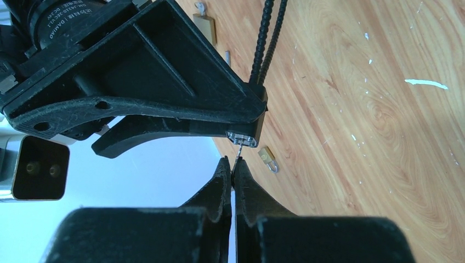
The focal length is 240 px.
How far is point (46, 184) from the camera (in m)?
0.162
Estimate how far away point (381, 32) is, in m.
0.228
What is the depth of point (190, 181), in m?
0.721
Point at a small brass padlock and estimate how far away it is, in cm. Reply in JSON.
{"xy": [265, 153], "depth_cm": 49.5}
